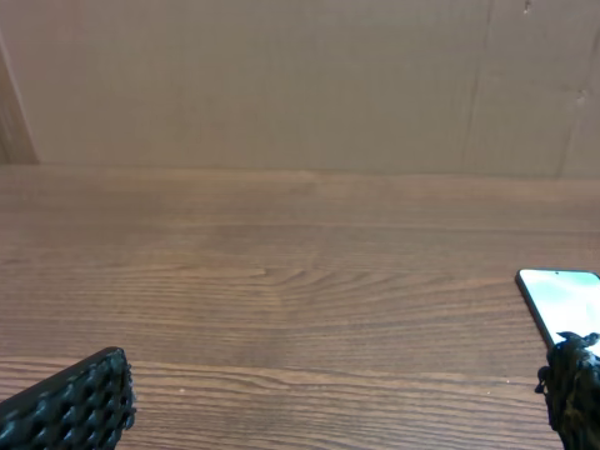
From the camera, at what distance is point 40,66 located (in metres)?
0.601

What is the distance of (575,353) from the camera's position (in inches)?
3.30

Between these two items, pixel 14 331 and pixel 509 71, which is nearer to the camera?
pixel 14 331

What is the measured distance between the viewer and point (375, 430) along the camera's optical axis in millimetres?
257

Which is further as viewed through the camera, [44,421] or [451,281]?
[451,281]

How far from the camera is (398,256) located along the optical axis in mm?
420

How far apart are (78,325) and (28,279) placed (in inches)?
4.09

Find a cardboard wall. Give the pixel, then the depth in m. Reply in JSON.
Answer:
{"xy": [303, 75], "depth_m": 0.562}

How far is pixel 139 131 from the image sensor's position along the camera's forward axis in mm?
633

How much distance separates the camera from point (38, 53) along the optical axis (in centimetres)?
59.2

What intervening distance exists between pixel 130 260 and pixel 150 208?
0.388ft

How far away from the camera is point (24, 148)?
2.201ft

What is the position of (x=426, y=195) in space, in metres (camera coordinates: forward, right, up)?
(0.542, 0.173, 0.040)

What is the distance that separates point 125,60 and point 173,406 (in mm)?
489

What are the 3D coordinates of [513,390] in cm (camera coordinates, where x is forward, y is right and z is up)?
(27.5, 15.0, -11.7)

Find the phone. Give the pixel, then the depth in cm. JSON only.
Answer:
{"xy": [583, 314], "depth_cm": 32.3}

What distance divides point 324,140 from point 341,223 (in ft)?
0.559

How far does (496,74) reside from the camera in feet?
1.733

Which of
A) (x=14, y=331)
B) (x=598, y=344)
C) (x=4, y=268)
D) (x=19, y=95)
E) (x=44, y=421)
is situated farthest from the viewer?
(x=19, y=95)
